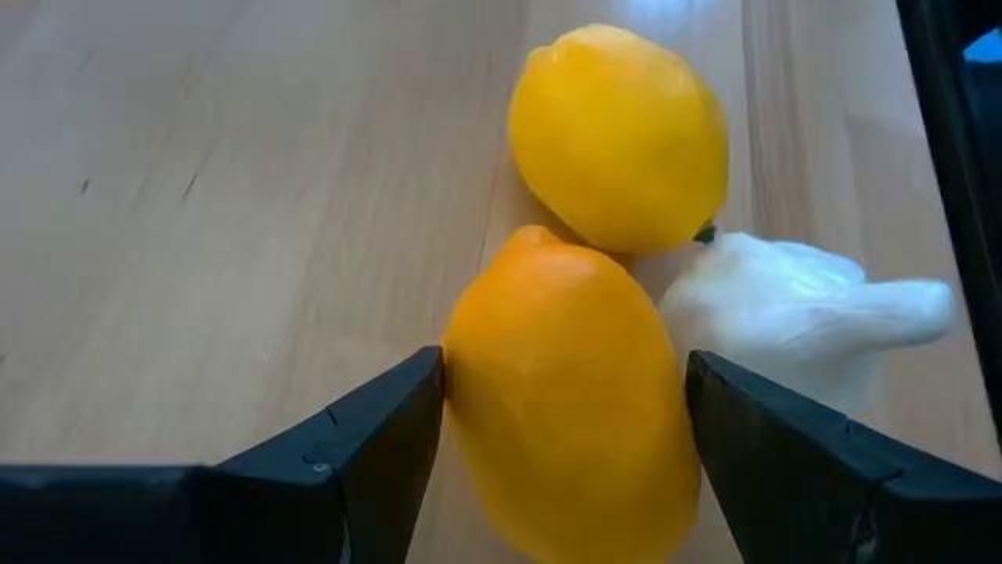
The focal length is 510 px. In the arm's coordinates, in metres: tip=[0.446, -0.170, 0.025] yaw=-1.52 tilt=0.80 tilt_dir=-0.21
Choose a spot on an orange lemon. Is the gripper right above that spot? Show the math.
Orange lemon: at (572, 390)
Where the gripper would land: (552, 375)
Gap right in the picture ≈ -0.001 m
Gap up in the picture ≈ -0.007 m
Picture right, in the arm's axes = (cos(yaw), sin(yaw)) = (cos(-1.52), sin(-1.52)) = (0.051, -0.999)
Picture up, in the arm's axes = (-sin(yaw), cos(yaw)) = (0.999, 0.051)
Move = gap right * picture right + gap up * picture up = -0.001 * (0.051, -0.999) + (-0.007) * (0.999, 0.051) = (-0.007, 0.001) m
Goal = tip + move = (0.446, -0.170) + (-0.007, 0.001) = (0.439, -0.169) m
Distance to move = sqrt((-0.007)^2 + 0.001^2) = 0.007 m
Lined up (within 0.02 m)? 0.007 < 0.02, so yes
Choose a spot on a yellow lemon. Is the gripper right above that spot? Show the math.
Yellow lemon: at (625, 133)
Where the gripper would land: (552, 375)
Gap right in the picture ≈ 0.016 m
Gap up in the picture ≈ 0.056 m
Picture right, in the arm's axes = (cos(yaw), sin(yaw)) = (cos(-1.52), sin(-1.52)) = (0.051, -0.999)
Picture up, in the arm's axes = (-sin(yaw), cos(yaw)) = (0.999, 0.051)
Move = gap right * picture right + gap up * picture up = 0.016 * (0.051, -0.999) + 0.056 * (0.999, 0.051) = (0.057, -0.013) m
Goal = tip + move = (0.446, -0.170) + (0.057, -0.013) = (0.503, -0.183) m
Distance to move = sqrt(0.057^2 + (-0.013)^2) = 0.058 m
Lined up (within 0.02 m)? 0.058 >= 0.02, so no
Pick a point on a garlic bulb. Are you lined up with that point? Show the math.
Garlic bulb: at (799, 314)
Where the gripper would land: (552, 375)
Gap right in the picture ≈ 0.054 m
Gap up in the picture ≈ 0.012 m
Picture right, in the arm's axes = (cos(yaw), sin(yaw)) = (cos(-1.52), sin(-1.52)) = (0.051, -0.999)
Picture up, in the arm's axes = (-sin(yaw), cos(yaw)) = (0.999, 0.051)
Move = gap right * picture right + gap up * picture up = 0.054 * (0.051, -0.999) + 0.012 * (0.999, 0.051) = (0.015, -0.053) m
Goal = tip + move = (0.446, -0.170) + (0.015, -0.053) = (0.461, -0.223) m
Distance to move = sqrt(0.015^2 + (-0.053)^2) = 0.055 m
Lined up (within 0.02 m)? 0.055 >= 0.02, so no
